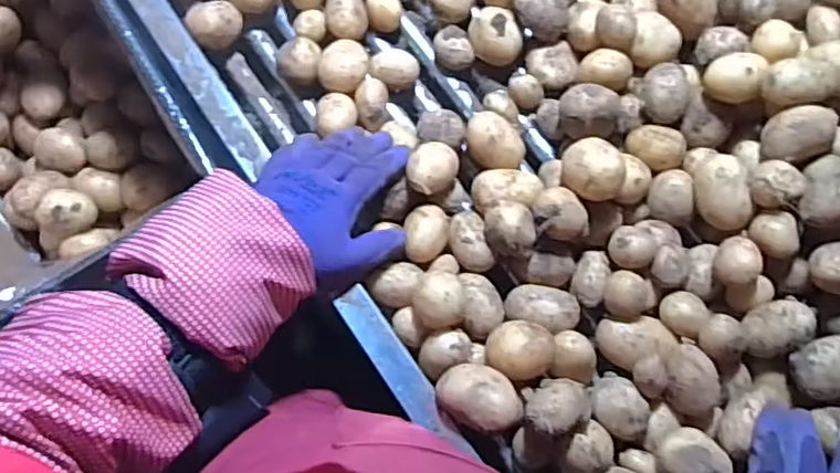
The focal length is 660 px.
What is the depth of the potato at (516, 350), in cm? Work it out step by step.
Opposite edges: (485, 350), (554, 350)
True span: about 5.3 cm
Apparent span = 554 - 485 = 69 px
Distance = focal length * true span / apparent span = 660 * 5.3 / 69 = 50.7 cm
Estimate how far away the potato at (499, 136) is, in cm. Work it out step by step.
Opposite edges: (466, 140), (523, 141)
True span: about 5.0 cm
Apparent span = sqrt((523 - 466)^2 + (141 - 140)^2) = 57 px
Distance = focal length * true span / apparent span = 660 * 5.0 / 57 = 57.9 cm
